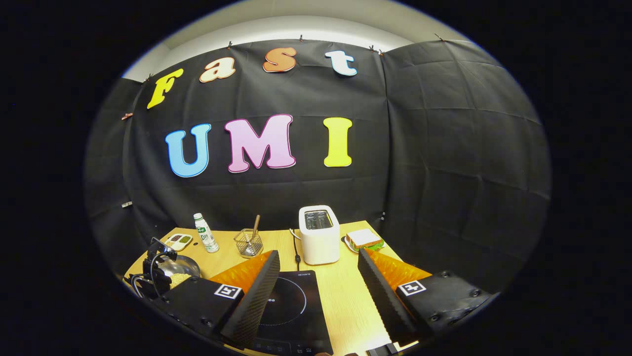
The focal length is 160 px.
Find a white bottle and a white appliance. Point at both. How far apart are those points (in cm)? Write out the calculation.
White bottle: at (203, 228), depth ~ 49.1 cm
White appliance: at (319, 225), depth ~ 48.0 cm
Offset in the image plane ~ 46.8 cm
Depth offset = 49.1 - 48.0 = 1.1 cm
Straight-line distance = sqrt(offset in the image plane**2 + depth offset**2) = sqrt(46.8**2 + 1.1**2) = 46.8 cm
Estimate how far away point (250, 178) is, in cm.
81.2
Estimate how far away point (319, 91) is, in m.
0.79
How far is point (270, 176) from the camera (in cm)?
83.3
